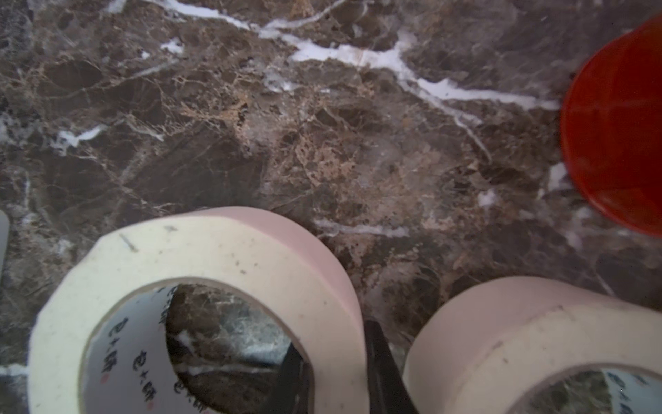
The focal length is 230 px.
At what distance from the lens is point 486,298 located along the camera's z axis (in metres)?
0.098

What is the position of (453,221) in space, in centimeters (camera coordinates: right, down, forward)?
(6.1, 0.7, 11.4)

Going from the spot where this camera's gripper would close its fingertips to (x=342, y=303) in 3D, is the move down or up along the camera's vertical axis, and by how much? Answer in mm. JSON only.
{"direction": "up", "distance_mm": 24}

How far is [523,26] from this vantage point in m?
0.116

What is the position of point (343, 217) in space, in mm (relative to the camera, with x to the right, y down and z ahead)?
(8, 5, 117)

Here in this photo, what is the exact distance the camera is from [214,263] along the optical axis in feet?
0.233

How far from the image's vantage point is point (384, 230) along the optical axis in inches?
4.54

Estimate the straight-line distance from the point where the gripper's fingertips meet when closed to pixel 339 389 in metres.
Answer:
0.024

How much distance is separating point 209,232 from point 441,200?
0.102m

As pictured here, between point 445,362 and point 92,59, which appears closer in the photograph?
point 445,362

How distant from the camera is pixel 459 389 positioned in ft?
0.252

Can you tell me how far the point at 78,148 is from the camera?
12.7 cm

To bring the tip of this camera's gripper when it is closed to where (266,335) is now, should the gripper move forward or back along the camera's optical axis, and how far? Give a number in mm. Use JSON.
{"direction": "forward", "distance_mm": 21}

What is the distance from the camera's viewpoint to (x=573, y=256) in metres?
0.110

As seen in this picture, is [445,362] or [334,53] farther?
[334,53]

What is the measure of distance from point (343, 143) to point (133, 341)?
120 mm

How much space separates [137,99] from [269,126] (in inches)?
2.96

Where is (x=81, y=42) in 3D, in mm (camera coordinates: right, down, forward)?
(-138, -86, 129)

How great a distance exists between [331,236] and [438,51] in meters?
0.103

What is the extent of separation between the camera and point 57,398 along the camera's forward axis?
77 millimetres

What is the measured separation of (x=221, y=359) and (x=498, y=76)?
192 millimetres

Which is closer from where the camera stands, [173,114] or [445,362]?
[445,362]

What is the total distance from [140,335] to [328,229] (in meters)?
0.089

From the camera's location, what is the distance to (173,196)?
12.3cm

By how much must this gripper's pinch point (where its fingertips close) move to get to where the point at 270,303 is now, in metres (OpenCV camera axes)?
(-0.018, -0.023, -0.025)
